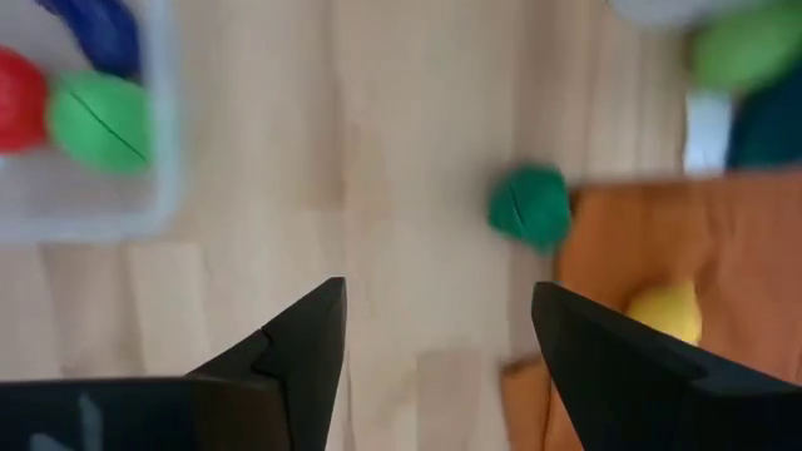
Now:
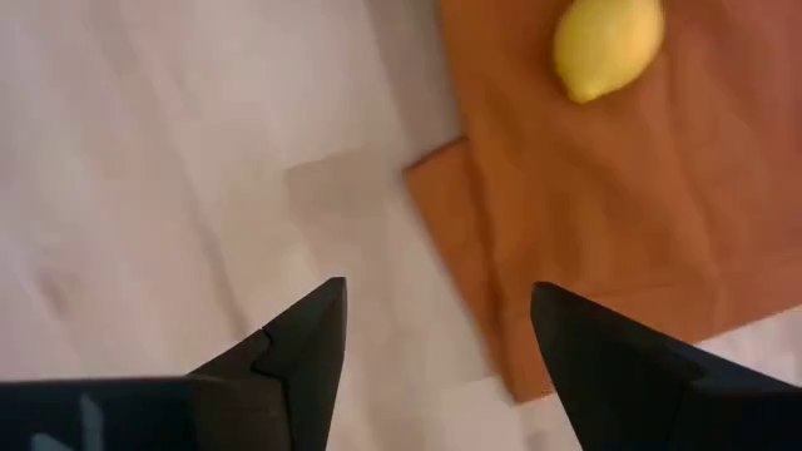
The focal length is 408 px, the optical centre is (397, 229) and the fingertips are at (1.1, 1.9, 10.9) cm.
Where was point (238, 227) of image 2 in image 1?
[372, 383]
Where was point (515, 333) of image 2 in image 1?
out of view
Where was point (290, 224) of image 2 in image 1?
[409, 388]
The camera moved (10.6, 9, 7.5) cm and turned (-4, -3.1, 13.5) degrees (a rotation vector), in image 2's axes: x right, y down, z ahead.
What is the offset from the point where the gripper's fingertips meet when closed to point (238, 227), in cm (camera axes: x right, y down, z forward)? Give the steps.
Match in image 1: (372, 383)
Lens distortion: small
Without the rotation = (372, 383) rotated by (4, 3.1, -13.5) degrees = (427, 351)
Parallax in x = 427 − 238 = 189 px
Pixels from centre = 427 − 397 = 30 px
Depth = (focal length × move right − pixels from centre × move ahead) / parallax = (408 × 10.6 − 30 × 7.5) / 189 = (4324.8 − 225) / 189 = 4099.8 / 189 = 21.7 cm
Right of the camera = (x − centre x) × depth / focal length = (238 − 397) × 21.7 / 408 = -8.5 cm
Down from the camera = (y − centre y) × depth / focal length = (227 − 229) × 21.7 / 408 = -0.1 cm
Offset = (right, down, depth) − fingertips = (-8.5, -0.1, 21.7) − (1.1, 1.9, 10.9) = (-9.6, -2.0, 10.8) cm
Would the fingertips close on that exact spot? no
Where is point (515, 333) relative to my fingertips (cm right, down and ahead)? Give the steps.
Match in image 1: out of view, so can't triangulate
Depth by eye ≈ 23.7 cm
Right of the camera = (x − centre x) × depth / focal length = (515 − 397) × 23.7 / 408 = 6.9 cm
Down from the camera = (y − centre y) × depth / focal length = (333 − 229) × 23.7 / 408 = 6.0 cm
Offset = (right, down, depth) − fingertips = (6.9, 6.0, 23.7) − (1.1, 1.9, 10.9) = (5.8, 4.1, 12.8) cm
Would the fingertips close on that exact spot? no
